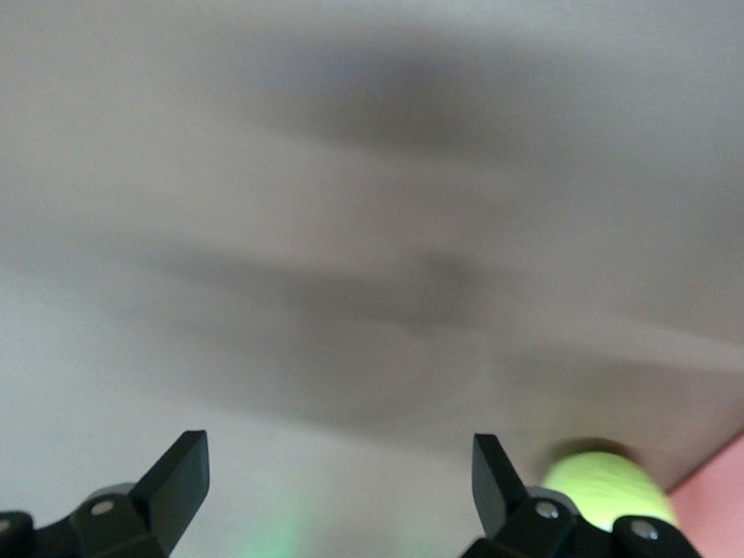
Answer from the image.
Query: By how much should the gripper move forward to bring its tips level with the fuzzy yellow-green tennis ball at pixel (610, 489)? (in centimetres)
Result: about 6.8 cm
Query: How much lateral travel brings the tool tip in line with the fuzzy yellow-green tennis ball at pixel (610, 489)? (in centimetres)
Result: 13.9 cm right
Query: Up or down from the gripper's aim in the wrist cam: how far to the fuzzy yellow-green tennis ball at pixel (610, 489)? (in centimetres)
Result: 6.2 cm down
